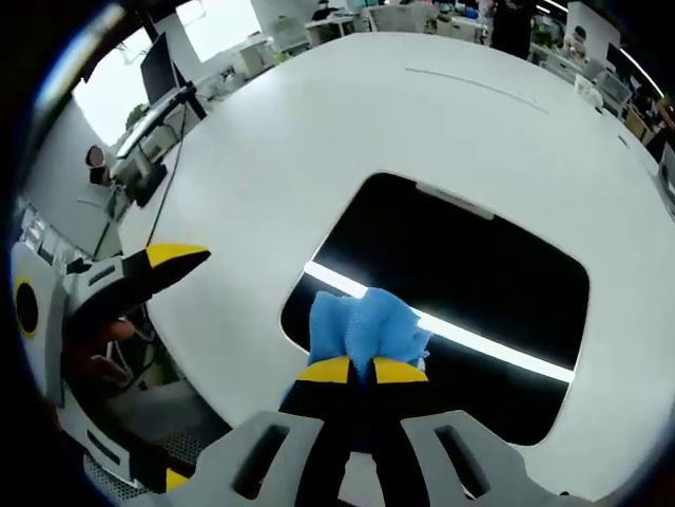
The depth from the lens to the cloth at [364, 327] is 4.2in.
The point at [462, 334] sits 4.9in from the camera.
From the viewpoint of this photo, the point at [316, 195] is 7.7in away.
